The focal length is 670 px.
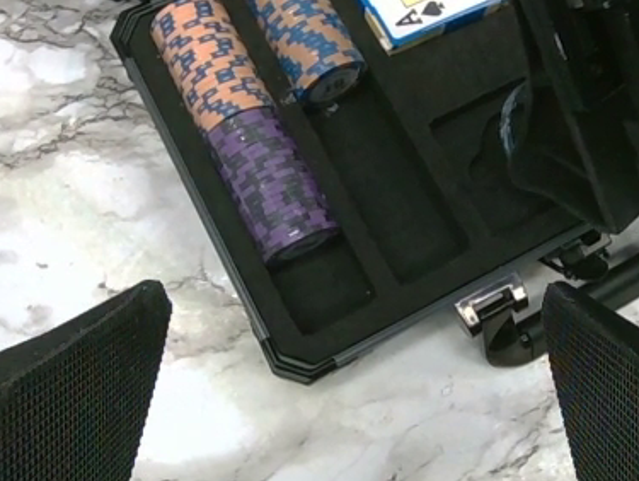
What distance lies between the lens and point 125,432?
0.131 metres

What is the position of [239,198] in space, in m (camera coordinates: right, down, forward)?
(-0.036, -0.020, 0.315)

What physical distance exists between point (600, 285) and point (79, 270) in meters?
0.281

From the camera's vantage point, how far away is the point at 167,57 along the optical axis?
332 mm

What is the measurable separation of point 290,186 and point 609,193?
140mm

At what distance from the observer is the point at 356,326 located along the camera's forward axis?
1.015 ft

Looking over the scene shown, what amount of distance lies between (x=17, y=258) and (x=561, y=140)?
0.932 feet

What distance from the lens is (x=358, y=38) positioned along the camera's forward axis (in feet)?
1.118

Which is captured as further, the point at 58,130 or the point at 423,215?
the point at 58,130

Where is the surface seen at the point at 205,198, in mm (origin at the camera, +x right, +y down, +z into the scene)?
(-53, -20, 323)

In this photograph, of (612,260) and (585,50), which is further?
(612,260)

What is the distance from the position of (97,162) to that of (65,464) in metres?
0.298

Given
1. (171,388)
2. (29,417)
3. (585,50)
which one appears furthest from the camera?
(171,388)

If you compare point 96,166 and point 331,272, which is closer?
point 331,272

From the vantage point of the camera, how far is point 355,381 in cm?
36.2

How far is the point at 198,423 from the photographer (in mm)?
356

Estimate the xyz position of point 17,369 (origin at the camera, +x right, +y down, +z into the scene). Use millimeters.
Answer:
(-43, 18, 100)

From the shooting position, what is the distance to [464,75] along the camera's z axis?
0.338m

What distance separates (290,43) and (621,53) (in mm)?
172

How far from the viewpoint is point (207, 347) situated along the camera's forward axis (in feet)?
1.193

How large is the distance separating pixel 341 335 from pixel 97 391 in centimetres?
19.7

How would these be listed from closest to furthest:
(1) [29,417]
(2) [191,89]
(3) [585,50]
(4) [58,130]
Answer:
(1) [29,417] → (3) [585,50] → (2) [191,89] → (4) [58,130]

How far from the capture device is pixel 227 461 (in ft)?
1.157
